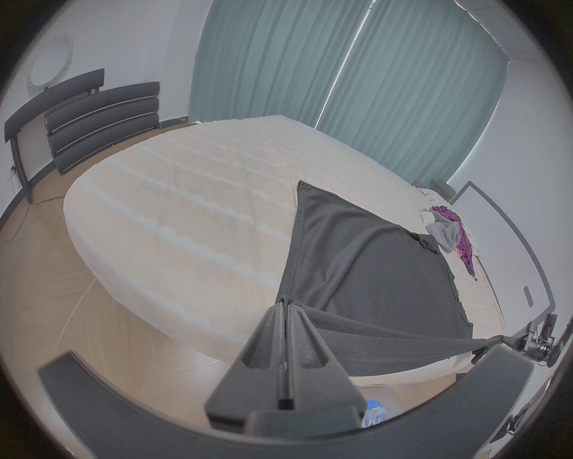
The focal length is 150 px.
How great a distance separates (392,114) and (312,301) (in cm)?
180.3

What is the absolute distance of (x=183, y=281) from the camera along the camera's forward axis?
0.149 metres

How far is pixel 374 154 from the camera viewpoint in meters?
1.397

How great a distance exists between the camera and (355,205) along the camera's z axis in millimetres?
381

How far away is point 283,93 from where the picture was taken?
1239 mm

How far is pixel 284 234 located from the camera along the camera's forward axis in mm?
245

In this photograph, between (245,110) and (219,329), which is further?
(245,110)

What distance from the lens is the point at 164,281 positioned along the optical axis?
14.1cm

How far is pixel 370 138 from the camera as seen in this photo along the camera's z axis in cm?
130.3

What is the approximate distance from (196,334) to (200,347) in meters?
0.030

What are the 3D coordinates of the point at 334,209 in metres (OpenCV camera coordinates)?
(0.106, -0.042, 0.324)

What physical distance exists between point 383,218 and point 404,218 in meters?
0.177

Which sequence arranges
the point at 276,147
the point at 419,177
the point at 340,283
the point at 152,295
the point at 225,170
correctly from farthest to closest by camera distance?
1. the point at 419,177
2. the point at 276,147
3. the point at 225,170
4. the point at 340,283
5. the point at 152,295

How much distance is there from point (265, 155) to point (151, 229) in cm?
35.6

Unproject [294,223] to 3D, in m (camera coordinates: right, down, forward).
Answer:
(0.014, -0.011, 0.270)

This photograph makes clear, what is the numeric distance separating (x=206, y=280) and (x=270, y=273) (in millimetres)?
78

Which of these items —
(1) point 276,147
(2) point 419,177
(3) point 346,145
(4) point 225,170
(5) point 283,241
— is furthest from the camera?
(2) point 419,177

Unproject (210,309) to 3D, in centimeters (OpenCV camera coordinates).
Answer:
(-8.1, 8.6, 14.5)

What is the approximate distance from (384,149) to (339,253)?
167.3 cm

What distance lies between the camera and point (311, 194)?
33.5cm

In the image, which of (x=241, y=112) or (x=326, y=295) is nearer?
(x=326, y=295)

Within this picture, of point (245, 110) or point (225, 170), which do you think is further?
point (245, 110)

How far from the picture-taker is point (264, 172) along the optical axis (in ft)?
1.161
